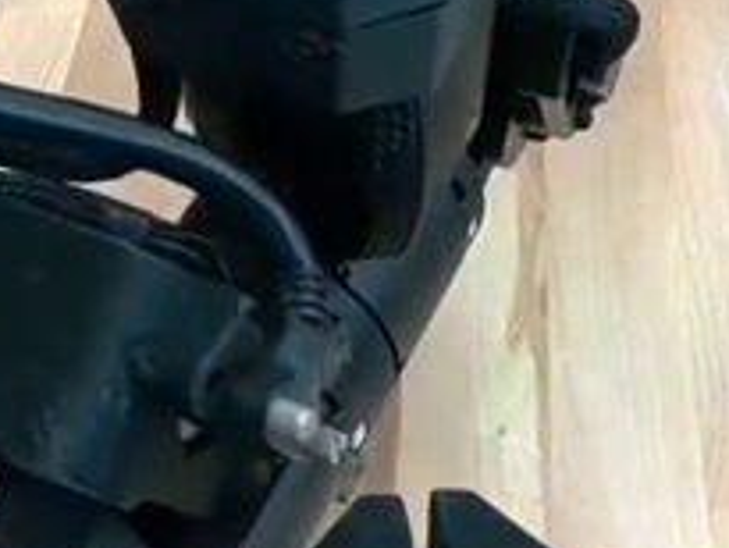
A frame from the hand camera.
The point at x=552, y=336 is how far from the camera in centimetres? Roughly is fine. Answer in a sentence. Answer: The point at x=552, y=336 sits about 38 centimeters away.
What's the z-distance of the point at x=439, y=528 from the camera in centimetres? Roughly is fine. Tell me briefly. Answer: Depth: 10 centimeters.
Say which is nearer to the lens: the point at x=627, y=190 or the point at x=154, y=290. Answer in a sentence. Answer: The nearer one is the point at x=154, y=290.
